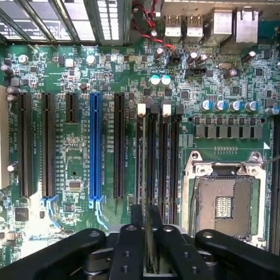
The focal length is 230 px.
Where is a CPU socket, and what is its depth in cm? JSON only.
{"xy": [223, 202], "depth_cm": 20.6}
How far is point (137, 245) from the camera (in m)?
0.09
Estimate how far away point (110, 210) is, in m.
0.21
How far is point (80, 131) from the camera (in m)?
0.20
